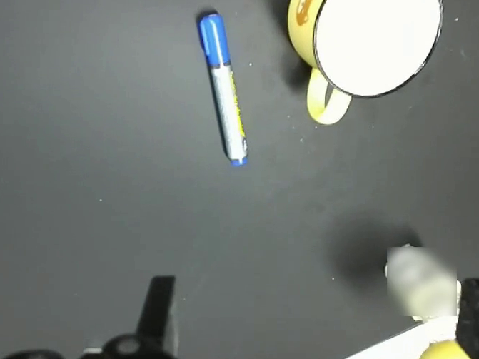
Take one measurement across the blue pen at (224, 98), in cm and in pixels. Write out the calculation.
Actual size: about 13.0 cm
Edge pixels: (209, 14), (237, 165)
Size in pixels = sqrt((237 - 209)^2 + (165 - 14)^2) = 154 px
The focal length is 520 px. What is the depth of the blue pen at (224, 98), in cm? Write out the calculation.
Distance from the camera = focal length * actual size / size in pixels = 520 * 13.0 / 154 = 43.9 cm
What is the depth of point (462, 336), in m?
0.159
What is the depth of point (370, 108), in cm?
49.4
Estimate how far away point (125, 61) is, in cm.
43.0
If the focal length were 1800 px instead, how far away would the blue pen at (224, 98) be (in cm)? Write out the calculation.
Distance from the camera = focal length * actual size / size in pixels = 1800 * 13.0 / 154 = 151.9 cm
